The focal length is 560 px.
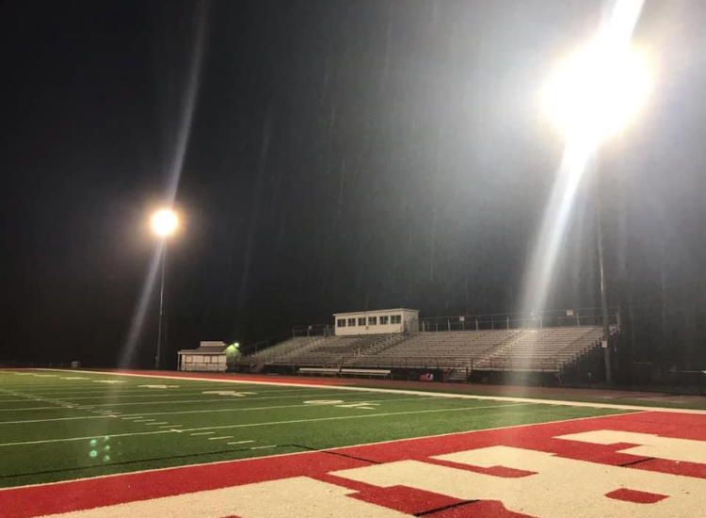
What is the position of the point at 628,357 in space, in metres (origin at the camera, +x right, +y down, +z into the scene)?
(12.62, 4.51, 25.53)

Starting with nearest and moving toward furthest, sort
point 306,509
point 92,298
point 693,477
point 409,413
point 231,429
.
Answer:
point 306,509, point 693,477, point 231,429, point 409,413, point 92,298

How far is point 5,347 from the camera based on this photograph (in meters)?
54.1

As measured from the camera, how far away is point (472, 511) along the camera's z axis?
4703 millimetres

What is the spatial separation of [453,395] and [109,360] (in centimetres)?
4404

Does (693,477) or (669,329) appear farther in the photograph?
(669,329)

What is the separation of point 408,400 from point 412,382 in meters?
10.8

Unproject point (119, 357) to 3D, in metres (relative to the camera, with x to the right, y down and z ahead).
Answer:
(-22.44, 9.43, 53.44)

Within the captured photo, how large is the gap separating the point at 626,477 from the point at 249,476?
403 centimetres

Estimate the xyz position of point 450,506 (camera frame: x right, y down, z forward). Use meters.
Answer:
(0.85, 2.16, 4.87)

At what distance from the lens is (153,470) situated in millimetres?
6414

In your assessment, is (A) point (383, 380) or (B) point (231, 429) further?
(A) point (383, 380)

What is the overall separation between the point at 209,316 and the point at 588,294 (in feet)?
124

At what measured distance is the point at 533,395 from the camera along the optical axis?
18.5 metres

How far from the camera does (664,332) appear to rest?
24.9 meters

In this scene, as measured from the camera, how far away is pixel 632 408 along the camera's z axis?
1394 cm

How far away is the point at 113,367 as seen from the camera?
5091 centimetres

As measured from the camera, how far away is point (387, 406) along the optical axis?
1422 centimetres

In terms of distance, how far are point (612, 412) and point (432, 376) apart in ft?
51.3

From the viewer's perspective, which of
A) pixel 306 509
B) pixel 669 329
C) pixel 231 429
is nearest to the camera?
pixel 306 509

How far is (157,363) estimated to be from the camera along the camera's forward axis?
37.2 m

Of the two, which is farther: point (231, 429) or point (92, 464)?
point (231, 429)

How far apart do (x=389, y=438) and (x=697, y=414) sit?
805 cm
